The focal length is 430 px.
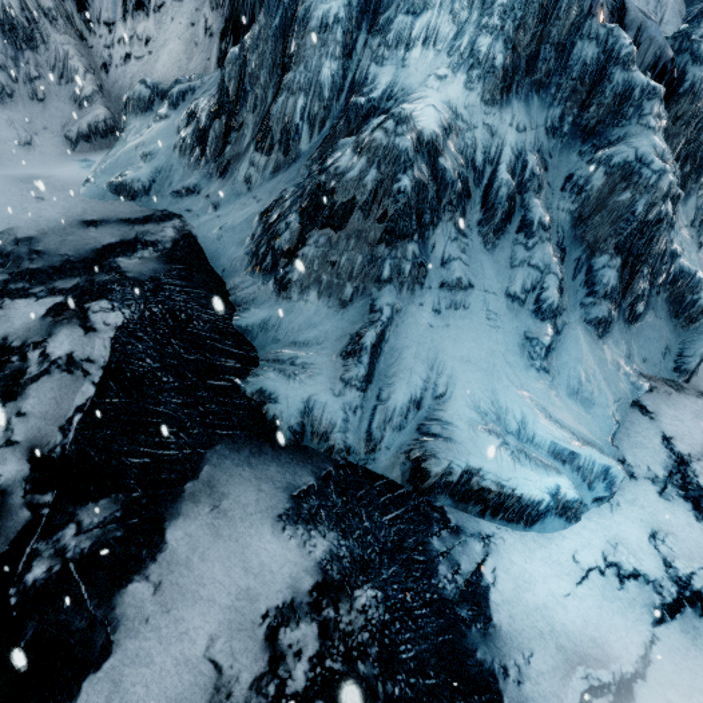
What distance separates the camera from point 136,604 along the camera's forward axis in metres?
4.17

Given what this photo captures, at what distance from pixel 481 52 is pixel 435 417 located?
5952mm

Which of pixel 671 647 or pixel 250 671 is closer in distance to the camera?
pixel 250 671

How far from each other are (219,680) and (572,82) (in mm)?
9950

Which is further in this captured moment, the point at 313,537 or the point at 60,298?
the point at 60,298

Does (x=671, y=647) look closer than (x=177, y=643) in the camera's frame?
No

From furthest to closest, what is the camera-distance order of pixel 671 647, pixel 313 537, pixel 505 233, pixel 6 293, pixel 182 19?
pixel 182 19 > pixel 505 233 > pixel 6 293 > pixel 671 647 > pixel 313 537

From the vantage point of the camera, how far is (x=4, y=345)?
5.41 metres

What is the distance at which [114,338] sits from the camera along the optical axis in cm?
537

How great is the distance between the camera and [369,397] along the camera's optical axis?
634cm

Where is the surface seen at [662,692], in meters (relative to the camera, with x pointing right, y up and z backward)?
(3.69, -4.09, -5.30)

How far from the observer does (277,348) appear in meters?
6.82

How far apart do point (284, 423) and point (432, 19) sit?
23.4 feet

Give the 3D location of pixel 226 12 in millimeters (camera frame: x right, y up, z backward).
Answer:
(-2731, 7308, -9225)

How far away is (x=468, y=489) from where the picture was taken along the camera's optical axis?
5.93 m

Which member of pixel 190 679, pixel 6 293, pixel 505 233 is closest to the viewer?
pixel 190 679

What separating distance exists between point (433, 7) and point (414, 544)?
27.7 feet

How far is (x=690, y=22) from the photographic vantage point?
46.6 feet

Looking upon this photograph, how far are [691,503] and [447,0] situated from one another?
8.88m

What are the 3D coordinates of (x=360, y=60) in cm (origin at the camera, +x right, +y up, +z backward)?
(13, 523, -785)

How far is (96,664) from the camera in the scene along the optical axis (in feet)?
12.6

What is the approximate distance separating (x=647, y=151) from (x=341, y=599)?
8.20 m

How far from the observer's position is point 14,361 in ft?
17.0
